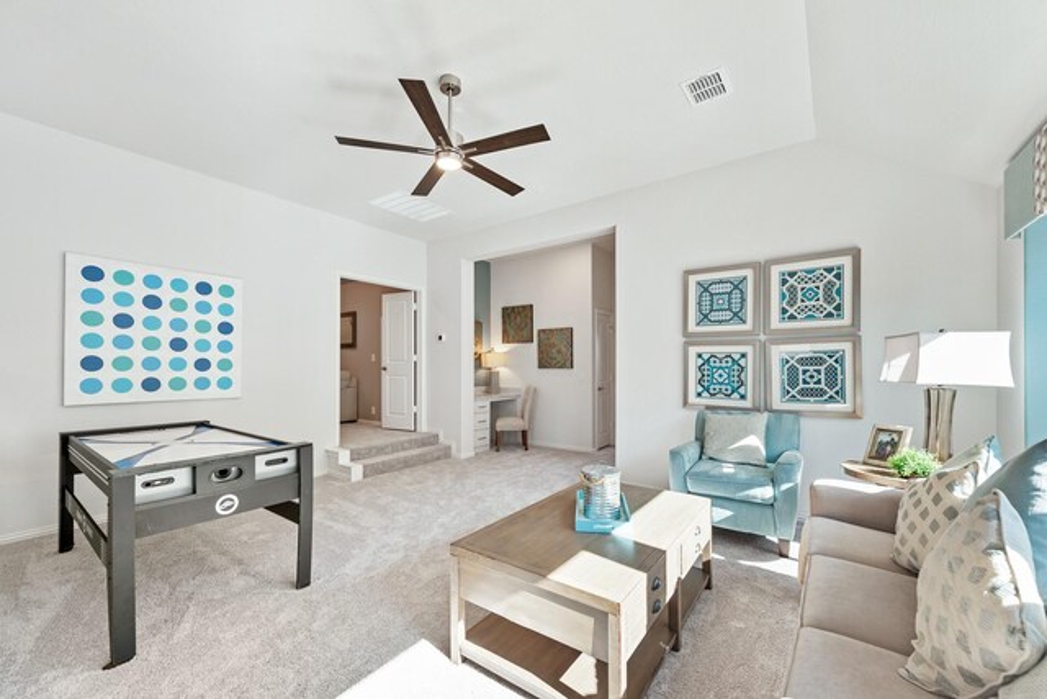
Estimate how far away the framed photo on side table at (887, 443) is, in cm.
253.9
